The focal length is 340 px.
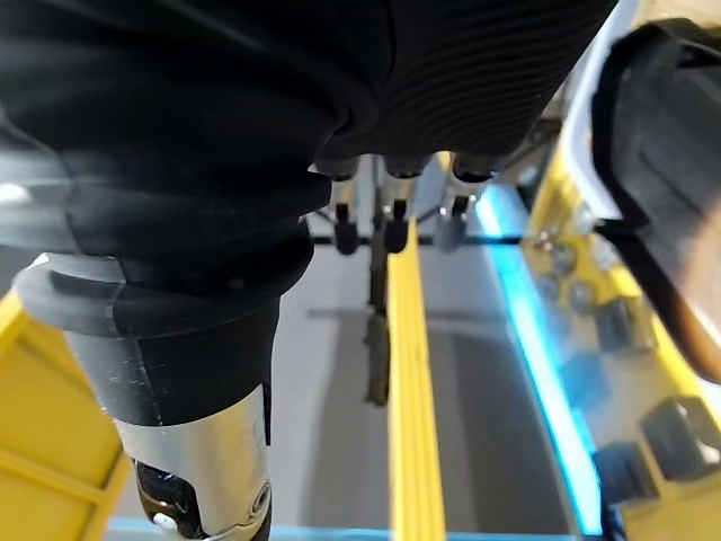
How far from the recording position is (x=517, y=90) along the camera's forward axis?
0.228ft

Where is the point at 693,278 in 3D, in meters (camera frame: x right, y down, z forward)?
(0.234, -0.004, 0.231)

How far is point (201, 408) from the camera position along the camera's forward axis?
7.1 centimetres

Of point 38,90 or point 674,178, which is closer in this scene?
point 38,90

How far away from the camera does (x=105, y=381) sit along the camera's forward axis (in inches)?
2.53

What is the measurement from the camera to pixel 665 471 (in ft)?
1.86

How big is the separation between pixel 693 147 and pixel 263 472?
0.29m

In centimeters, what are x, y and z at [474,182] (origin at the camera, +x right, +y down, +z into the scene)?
(4.5, -3.8, 12.6)

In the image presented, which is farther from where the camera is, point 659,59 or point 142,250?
point 659,59

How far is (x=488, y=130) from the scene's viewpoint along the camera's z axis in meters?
0.08

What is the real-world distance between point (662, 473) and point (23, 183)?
847mm

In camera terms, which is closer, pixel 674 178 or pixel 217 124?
pixel 217 124

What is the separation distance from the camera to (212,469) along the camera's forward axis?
0.08m

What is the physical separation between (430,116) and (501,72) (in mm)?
16

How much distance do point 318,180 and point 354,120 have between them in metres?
0.01

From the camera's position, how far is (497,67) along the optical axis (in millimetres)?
62

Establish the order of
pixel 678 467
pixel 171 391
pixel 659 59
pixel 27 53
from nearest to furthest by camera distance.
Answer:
pixel 27 53, pixel 171 391, pixel 659 59, pixel 678 467

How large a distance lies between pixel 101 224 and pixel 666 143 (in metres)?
0.32

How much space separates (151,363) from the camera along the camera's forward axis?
6.2 cm

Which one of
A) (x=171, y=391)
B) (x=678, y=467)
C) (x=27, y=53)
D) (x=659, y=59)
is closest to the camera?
(x=27, y=53)

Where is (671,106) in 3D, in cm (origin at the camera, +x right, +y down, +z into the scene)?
(20.8, -11.6, 21.8)

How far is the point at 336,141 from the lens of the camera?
0.276 feet

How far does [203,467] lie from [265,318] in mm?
40
